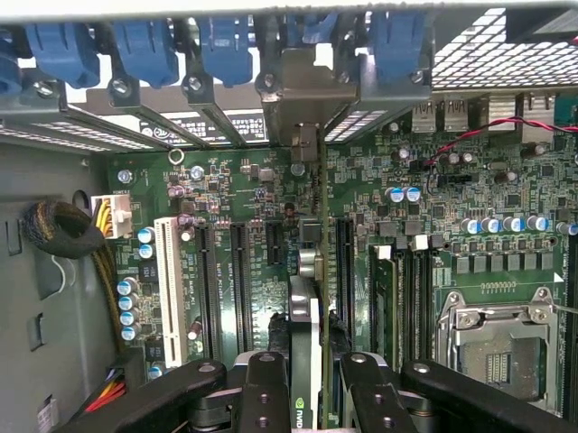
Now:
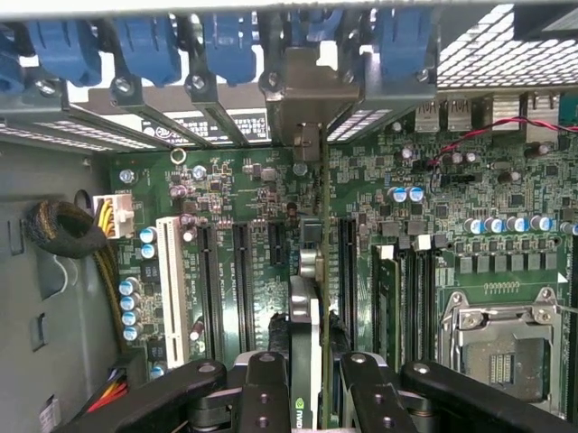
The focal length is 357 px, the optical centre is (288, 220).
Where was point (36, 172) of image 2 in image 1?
[34, 173]
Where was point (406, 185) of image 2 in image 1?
[404, 185]
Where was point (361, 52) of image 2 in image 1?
[357, 54]
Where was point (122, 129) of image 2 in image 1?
[120, 130]
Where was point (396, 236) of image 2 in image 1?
[393, 236]
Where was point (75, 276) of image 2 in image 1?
[73, 276]
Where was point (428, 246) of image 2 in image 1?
[425, 246]
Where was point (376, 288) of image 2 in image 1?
[373, 288]
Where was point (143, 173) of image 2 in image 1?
[141, 174]
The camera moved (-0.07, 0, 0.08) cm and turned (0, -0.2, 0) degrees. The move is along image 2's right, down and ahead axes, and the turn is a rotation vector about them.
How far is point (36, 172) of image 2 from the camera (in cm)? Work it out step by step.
Same point in image 1: (34, 173)
Lens distortion: small
Without the rotation = (34, 173) rotated by (0, 0.2, 0) degrees = (36, 173)
Disparity in y = 173 − 172 = 1 px, too small to triangulate
Depth by eye ≈ 15.3 cm
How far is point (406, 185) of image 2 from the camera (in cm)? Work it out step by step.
Same point in image 1: (404, 185)
Lens distortion: small
Without the rotation = (404, 185) rotated by (0, 0.2, 0) degrees = (405, 185)
Disparity in x = 405 − 406 = -1 px, too small to triangulate
Depth by eye ≈ 20.9 cm
